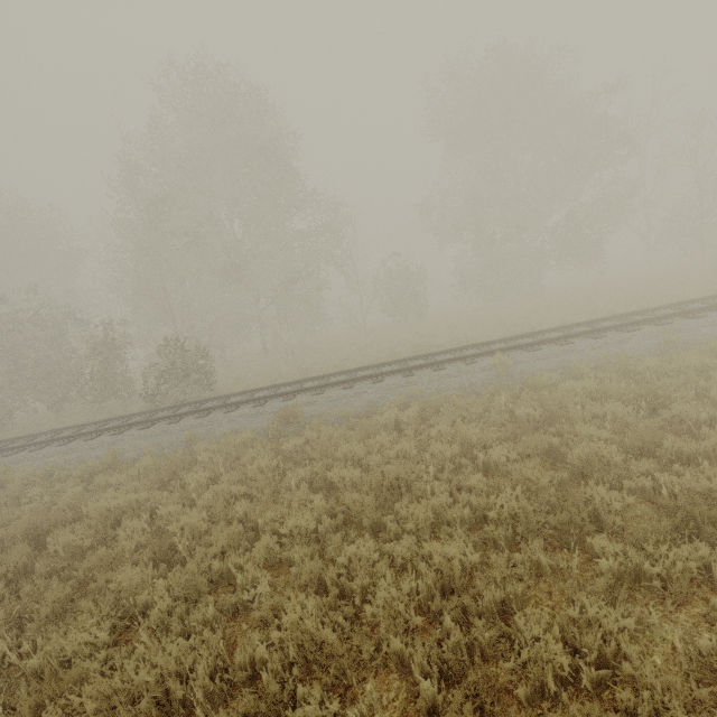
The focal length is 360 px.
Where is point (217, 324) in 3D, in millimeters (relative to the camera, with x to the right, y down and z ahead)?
(-10301, -2503, 26266)

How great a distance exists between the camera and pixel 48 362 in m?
19.7

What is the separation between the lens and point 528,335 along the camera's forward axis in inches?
513

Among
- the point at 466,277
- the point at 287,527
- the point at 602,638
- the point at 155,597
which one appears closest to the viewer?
the point at 602,638

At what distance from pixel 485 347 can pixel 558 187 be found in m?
24.4

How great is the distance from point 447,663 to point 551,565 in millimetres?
1664

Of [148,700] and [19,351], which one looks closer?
[148,700]

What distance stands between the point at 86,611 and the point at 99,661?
969 millimetres

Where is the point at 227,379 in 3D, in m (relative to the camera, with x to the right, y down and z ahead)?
(-7.32, 1.16, 20.09)

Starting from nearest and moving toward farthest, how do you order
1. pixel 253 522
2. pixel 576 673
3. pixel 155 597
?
pixel 576 673 → pixel 155 597 → pixel 253 522

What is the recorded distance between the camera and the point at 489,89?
25.8 metres

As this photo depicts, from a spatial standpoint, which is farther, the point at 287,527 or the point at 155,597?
the point at 287,527

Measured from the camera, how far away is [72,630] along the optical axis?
4.21m

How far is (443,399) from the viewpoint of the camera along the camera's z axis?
974 centimetres

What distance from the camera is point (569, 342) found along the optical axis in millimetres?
11102

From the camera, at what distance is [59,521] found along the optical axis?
7.07 meters

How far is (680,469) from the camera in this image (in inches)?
193

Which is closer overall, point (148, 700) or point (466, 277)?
point (148, 700)

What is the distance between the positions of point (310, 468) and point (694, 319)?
39.7 ft

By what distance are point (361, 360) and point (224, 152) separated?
16.6 metres

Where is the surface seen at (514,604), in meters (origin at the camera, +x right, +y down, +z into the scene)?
(1.56, 2.46, 3.58)

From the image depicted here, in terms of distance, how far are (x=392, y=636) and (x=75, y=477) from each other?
9.79m

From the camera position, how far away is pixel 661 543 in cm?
380
